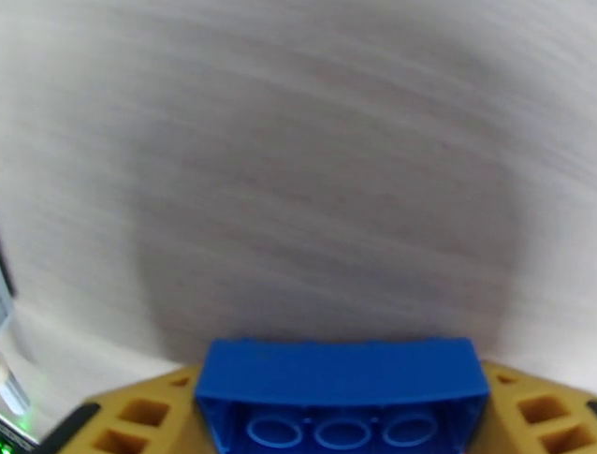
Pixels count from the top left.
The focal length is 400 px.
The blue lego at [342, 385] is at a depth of 75 millimeters.
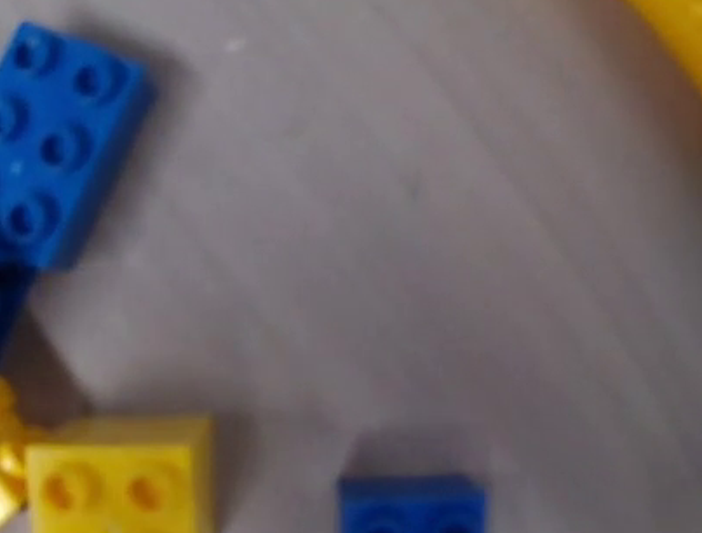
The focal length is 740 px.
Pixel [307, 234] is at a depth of 166 millimeters.
